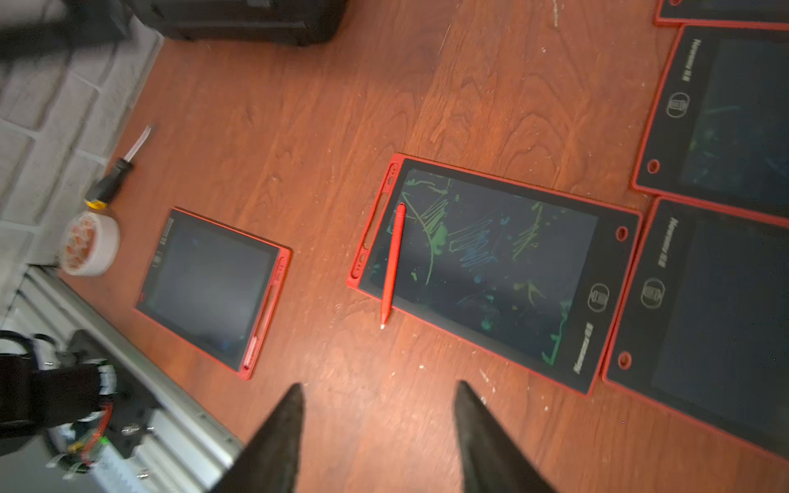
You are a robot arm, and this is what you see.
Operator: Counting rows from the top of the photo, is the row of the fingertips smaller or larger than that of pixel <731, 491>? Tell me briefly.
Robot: The row number is smaller for the fingertips.
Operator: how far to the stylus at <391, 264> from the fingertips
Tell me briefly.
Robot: My estimate: 0.183 m.
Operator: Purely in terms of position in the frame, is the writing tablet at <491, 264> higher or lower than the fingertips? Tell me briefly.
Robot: In the frame, the writing tablet at <491, 264> appears higher than the fingertips.
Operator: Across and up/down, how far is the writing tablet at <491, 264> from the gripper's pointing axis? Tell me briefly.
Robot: It's 0.095 m right and 0.040 m down.
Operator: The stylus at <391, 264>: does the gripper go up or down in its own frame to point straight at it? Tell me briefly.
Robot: It's down.
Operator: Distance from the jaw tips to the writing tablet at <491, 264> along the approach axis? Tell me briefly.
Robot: The writing tablet at <491, 264> is 0.154 m ahead.
